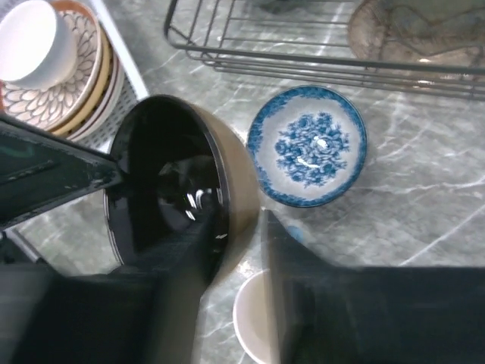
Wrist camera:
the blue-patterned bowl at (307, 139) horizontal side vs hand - right
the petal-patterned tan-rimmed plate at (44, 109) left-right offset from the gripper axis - left by 0.301 meters
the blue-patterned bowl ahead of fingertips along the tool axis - 0.168 meters
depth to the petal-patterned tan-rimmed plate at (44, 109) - 0.440 meters
